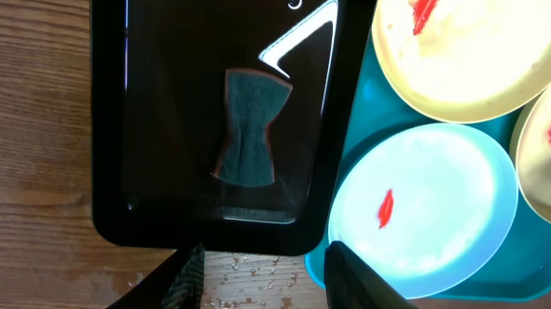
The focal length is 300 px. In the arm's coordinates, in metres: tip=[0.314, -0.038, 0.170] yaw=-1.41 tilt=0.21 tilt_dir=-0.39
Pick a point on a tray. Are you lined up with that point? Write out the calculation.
Tray: at (520, 274)
Where the gripper would land: (243, 138)
Error right in the picture ~ 0.316 m
Error up in the picture ~ -0.173 m
Picture right, in the arm's axes = (cos(yaw), sin(yaw)) = (cos(-1.41), sin(-1.41)) = (0.160, -0.987)
Picture up, in the arm's axes = (-sin(yaw), cos(yaw)) = (0.987, 0.160)
Move = error right * picture right + error up * picture up = 0.316 * (0.160, -0.987) + (-0.173) * (0.987, 0.160) = (-0.120, -0.340) m
Target = tip + move = (0.314, -0.038) + (-0.120, -0.340) = (0.194, -0.378) m
Distance to move = sqrt((-0.120)**2 + (-0.340)**2) = 0.361 m
Lined up (within 0.02 m)? 0.361 >= 0.02, so no
